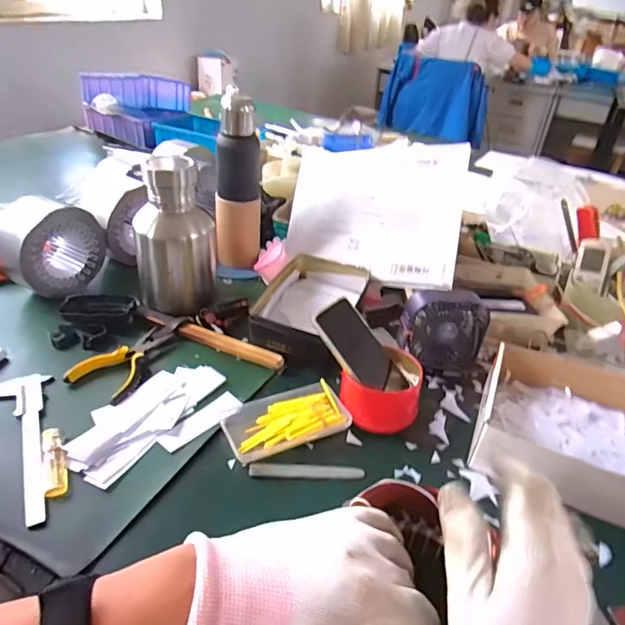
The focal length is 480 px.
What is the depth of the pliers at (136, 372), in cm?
66.9
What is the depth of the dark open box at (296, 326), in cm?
78.0
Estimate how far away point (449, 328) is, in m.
0.695
